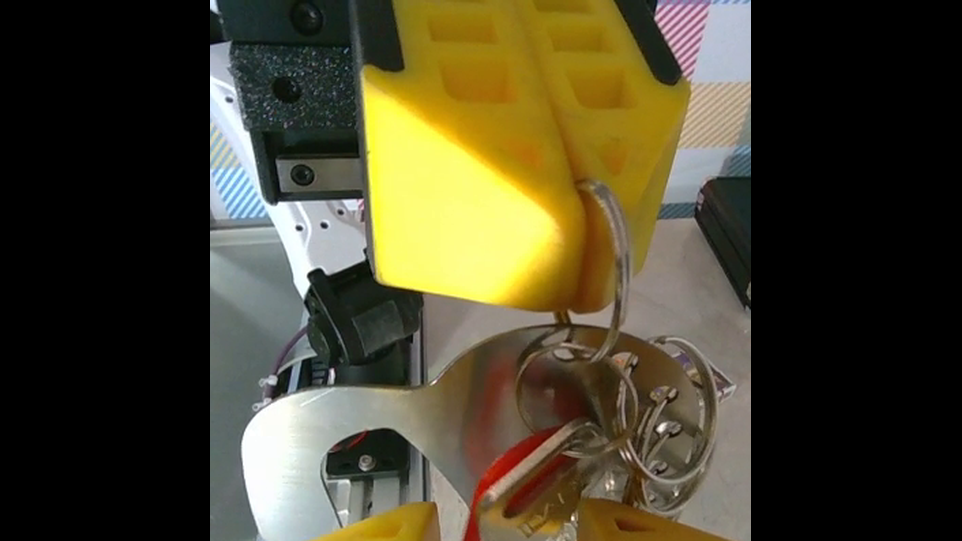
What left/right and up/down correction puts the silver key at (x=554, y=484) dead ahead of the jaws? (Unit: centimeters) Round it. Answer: The offset is 1 cm right and 1 cm up.
